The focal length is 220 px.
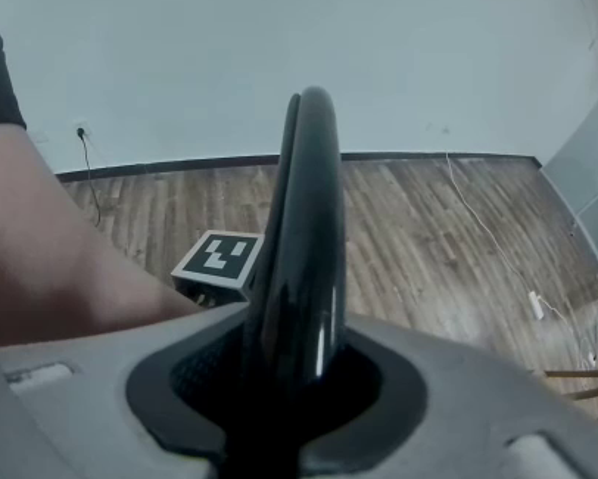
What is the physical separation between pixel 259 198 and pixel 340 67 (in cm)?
81.4

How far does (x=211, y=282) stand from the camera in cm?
15.6

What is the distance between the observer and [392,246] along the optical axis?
129.1 centimetres

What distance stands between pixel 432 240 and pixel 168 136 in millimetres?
1711

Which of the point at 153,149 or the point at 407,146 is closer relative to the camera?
the point at 153,149

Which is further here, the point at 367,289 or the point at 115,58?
the point at 367,289

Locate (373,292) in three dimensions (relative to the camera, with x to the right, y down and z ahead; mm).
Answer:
(379, 277, 1139)

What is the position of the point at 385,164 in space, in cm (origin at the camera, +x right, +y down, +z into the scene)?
(68.7, -56.8, 162.8)

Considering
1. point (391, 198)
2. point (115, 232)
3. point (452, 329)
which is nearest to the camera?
point (115, 232)

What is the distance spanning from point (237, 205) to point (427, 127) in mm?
1516

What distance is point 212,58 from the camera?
679mm

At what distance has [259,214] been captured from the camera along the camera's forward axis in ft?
3.820

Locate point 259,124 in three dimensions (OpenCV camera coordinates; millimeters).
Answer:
(-205, -606, 1061)

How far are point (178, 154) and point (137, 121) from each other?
29.2 cm

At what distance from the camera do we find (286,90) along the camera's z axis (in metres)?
0.920

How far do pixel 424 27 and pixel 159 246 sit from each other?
67.30 inches

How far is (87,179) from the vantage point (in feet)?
2.977

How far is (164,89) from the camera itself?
28.59 inches

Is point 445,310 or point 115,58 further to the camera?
point 445,310

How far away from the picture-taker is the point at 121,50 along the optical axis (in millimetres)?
512

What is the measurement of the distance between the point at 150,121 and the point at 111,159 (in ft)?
1.194

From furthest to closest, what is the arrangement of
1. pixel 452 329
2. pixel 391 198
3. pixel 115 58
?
1. pixel 391 198
2. pixel 452 329
3. pixel 115 58

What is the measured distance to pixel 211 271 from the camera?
162mm
